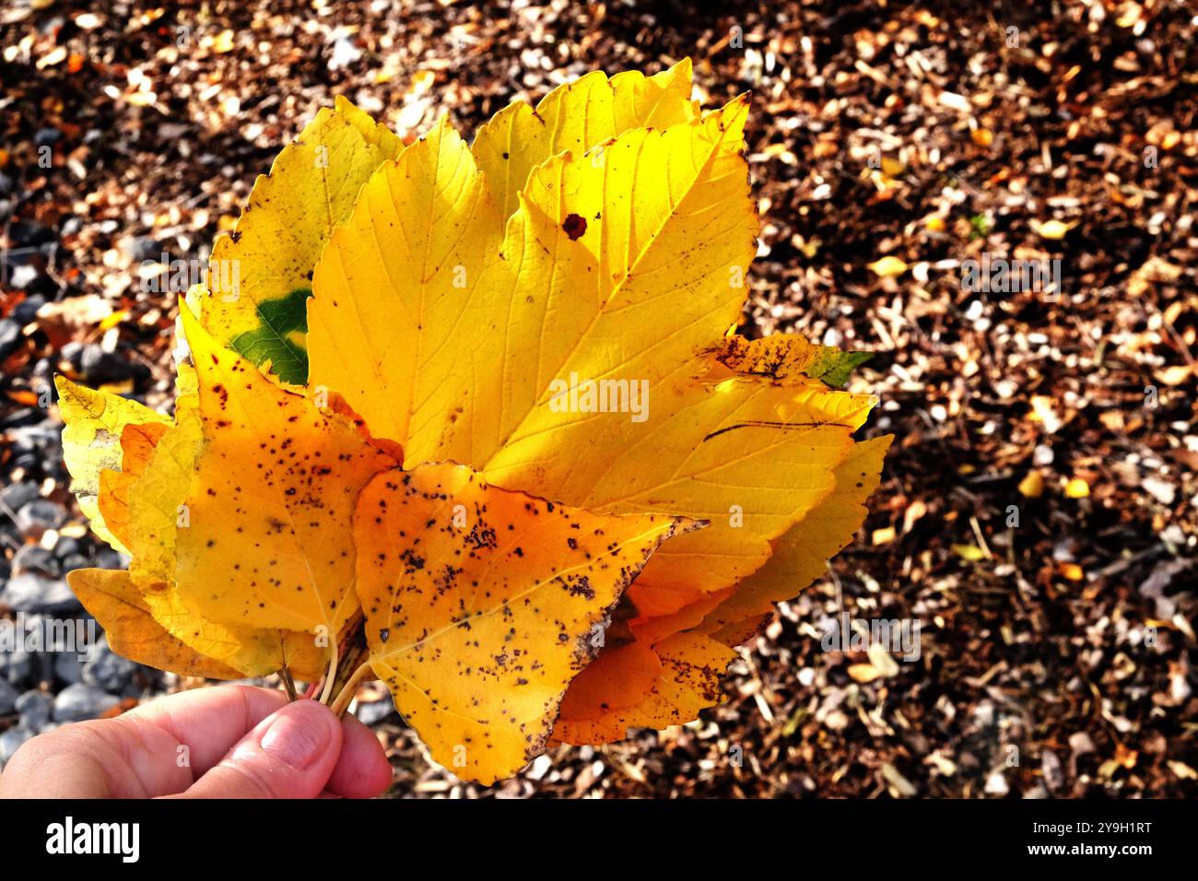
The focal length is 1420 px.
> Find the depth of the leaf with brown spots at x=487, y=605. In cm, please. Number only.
34.1
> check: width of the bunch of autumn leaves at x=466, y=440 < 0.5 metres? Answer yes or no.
yes
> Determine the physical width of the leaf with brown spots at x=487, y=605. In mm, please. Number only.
68
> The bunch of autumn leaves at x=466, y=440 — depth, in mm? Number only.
345
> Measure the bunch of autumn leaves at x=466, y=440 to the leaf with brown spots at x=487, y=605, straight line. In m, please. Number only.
0.040
